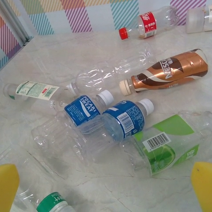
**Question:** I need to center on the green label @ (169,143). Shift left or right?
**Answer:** right

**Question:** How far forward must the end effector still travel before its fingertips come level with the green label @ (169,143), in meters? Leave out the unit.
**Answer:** 0.114

